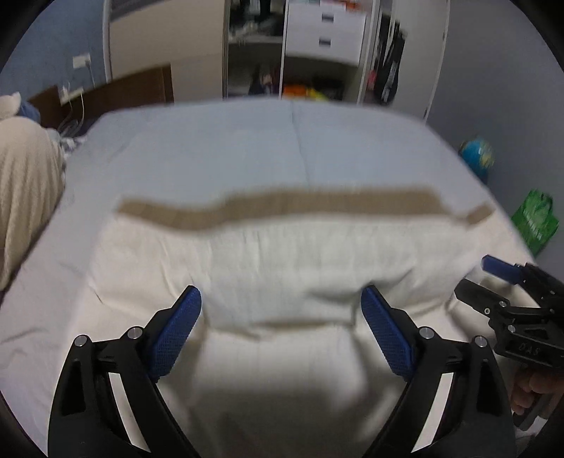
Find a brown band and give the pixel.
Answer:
(289, 206)

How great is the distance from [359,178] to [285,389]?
1.221ft

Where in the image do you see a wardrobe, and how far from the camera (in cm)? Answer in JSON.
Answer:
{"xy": [317, 46], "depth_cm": 96.6}

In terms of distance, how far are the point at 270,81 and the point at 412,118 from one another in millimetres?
1031

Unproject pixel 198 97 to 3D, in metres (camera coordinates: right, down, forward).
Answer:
(-0.533, -0.848, 1.114)

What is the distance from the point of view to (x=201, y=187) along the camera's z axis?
0.345 m

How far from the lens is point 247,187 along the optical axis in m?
0.352

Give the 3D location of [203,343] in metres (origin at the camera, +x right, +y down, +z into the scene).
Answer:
(-0.071, 0.101, 0.168)

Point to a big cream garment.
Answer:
(282, 268)

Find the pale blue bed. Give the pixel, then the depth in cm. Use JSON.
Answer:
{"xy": [247, 148], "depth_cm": 44.7}

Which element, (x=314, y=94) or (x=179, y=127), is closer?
(x=179, y=127)

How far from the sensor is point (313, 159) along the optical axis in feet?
1.419

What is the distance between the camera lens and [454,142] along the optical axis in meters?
1.343

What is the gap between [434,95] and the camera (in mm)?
1424

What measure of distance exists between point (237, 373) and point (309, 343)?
0.226 feet

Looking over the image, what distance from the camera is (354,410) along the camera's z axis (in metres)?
0.129

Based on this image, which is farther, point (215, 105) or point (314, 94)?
point (314, 94)

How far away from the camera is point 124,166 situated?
399 millimetres

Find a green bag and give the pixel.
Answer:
(534, 220)

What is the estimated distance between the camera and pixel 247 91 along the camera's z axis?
4.499 ft

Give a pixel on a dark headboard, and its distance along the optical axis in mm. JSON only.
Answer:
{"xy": [123, 92], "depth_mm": 649}

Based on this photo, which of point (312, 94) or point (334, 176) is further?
point (312, 94)
